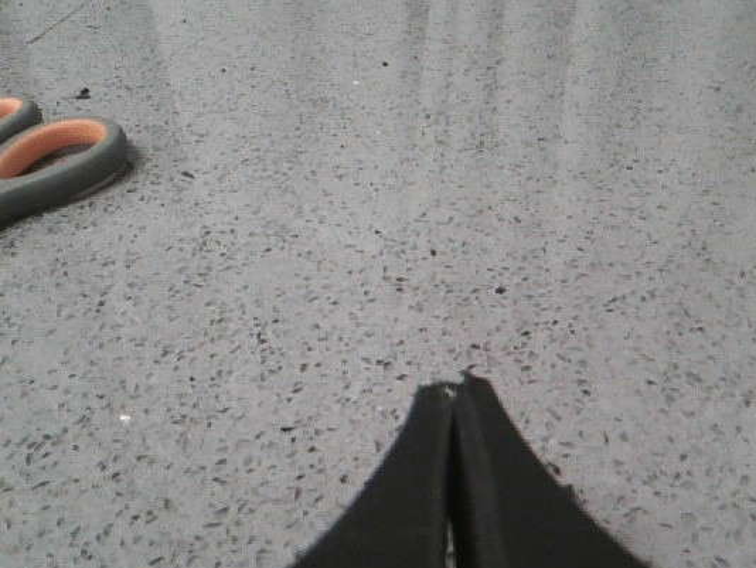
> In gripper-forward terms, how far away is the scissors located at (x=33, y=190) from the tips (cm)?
12.7 centimetres or so.
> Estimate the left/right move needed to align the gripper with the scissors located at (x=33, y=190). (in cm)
It's 14.0 centimetres to the left.
